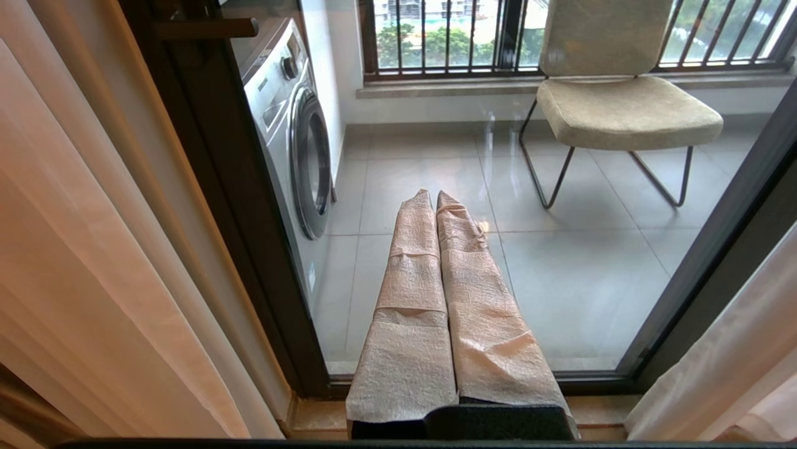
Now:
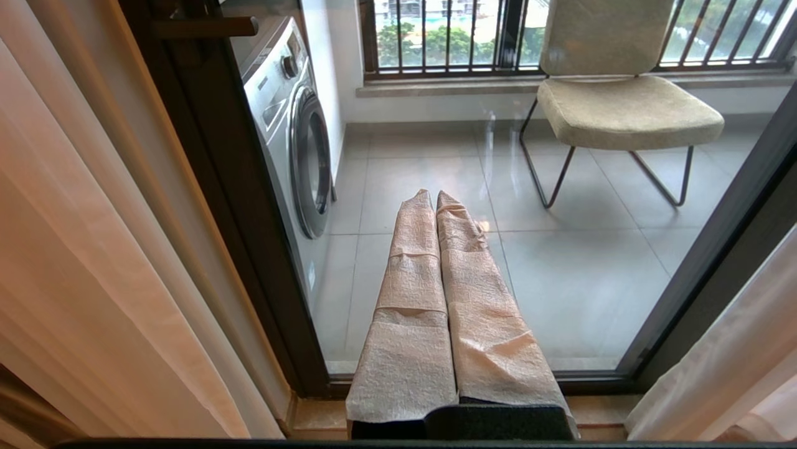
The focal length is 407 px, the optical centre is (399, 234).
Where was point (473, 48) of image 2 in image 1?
[473, 50]
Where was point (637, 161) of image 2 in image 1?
[637, 161]
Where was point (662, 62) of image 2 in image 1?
[662, 63]
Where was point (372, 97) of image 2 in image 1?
[372, 98]
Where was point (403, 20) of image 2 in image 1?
[403, 21]
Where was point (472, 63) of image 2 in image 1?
[471, 64]
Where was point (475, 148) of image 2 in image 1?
[475, 149]
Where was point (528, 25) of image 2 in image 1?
[527, 26]
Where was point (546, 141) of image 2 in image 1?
[545, 142]
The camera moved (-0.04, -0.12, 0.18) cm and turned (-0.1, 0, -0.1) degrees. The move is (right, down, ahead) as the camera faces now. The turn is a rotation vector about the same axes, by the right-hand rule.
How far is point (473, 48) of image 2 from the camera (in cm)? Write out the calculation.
Match in image 1: (473, 50)
Lens distortion: small
With the camera's turn undone = (473, 50) rotated by (0.1, 0, 0.1) degrees = (473, 49)
Disparity in y = 49 - 48 = 1 px, too small to triangulate
Depth ≈ 197.5 cm
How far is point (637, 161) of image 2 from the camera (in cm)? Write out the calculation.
Match in image 1: (637, 161)
Lens distortion: small
With the camera's turn undone = (637, 161) rotated by (0.1, 0, 0.1) degrees = (637, 161)
Disparity in x = 637 - 637 = 0 px, too small to triangulate
Depth ≈ 187.7 cm
